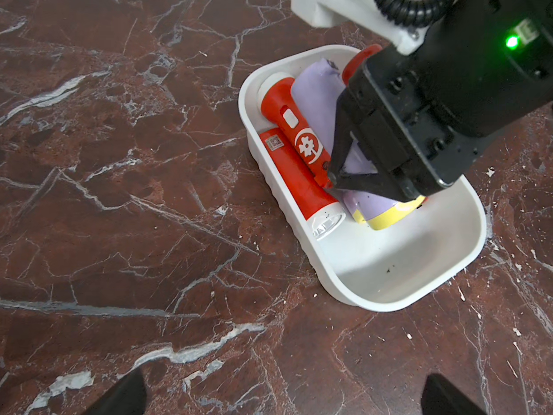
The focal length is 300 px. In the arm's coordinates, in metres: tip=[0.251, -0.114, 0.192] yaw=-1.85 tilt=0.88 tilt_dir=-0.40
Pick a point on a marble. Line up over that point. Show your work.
Marble: pixel (78, 244)
Spot straight below the gripper: (253, 368)
Error right in the picture ≈ -0.167 m
Error up in the picture ≈ 0.100 m
Picture right, in the arm's axes = (cos(yaw), sin(yaw)) = (cos(-1.85), sin(-1.85)) = (-0.276, -0.961)
Picture up, in the arm's axes = (-sin(yaw), cos(yaw)) = (0.961, -0.276)
Move = error right · picture right + error up · picture up = -0.167 · (-0.276, -0.961) + 0.100 · (0.961, -0.276) = (0.142, 0.133) m
Goal = tip + move = (0.251, -0.114) + (0.142, 0.133) = (0.393, 0.019) m
Length of the move = √(0.142² + 0.133²) = 0.195 m
Already lined up (within 0.02 m)? 0.195 ≥ 0.02, so no
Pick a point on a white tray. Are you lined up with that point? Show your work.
White tray: pixel (378, 270)
Spot straight below the gripper: (253, 368)
Error right in the picture ≈ 0.125 m
Error up in the picture ≈ 0.085 m
Picture right, in the arm's axes = (cos(yaw), sin(yaw)) = (cos(-1.85), sin(-1.85)) = (-0.276, -0.961)
Picture up, in the arm's axes = (-sin(yaw), cos(yaw)) = (0.961, -0.276)
Move = error right · picture right + error up · picture up = 0.125 · (-0.276, -0.961) + 0.085 · (0.961, -0.276) = (0.047, -0.144) m
Goal = tip + move = (0.251, -0.114) + (0.047, -0.144) = (0.298, -0.258) m
Length of the move = √(0.047² + (-0.144)²) = 0.151 m
Lined up (within 0.02 m)? 0.151 ≥ 0.02, so no
